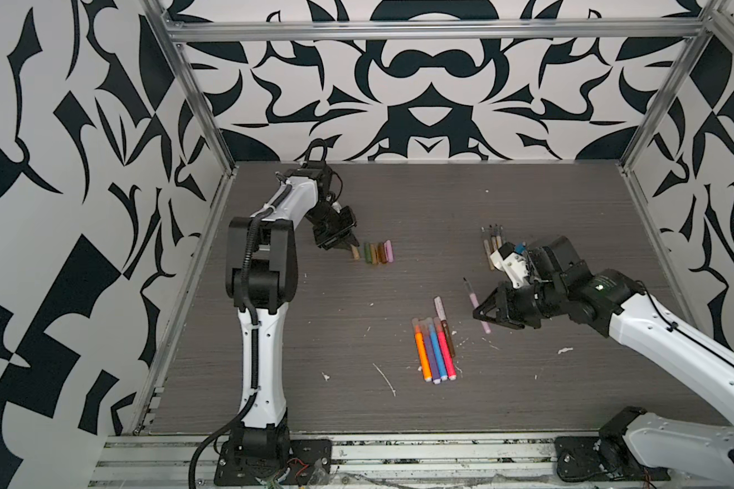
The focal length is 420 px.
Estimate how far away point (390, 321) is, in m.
0.931
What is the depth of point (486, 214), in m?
1.132
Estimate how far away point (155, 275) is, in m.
0.939
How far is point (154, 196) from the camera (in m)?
0.946
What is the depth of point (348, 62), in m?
1.035
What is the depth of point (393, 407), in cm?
81.7
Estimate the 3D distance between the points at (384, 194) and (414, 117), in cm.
23.5
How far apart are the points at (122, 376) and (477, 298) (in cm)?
69.7
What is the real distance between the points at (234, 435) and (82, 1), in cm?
76.9
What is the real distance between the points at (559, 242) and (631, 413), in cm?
31.9
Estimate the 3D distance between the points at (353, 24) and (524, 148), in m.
0.599
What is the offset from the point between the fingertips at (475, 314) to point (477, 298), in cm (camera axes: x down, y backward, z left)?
-2.8, -1.4, -0.5
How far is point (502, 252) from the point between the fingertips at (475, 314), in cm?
12.5
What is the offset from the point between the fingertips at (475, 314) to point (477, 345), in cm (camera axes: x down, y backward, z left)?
9.7, -12.3, -2.2
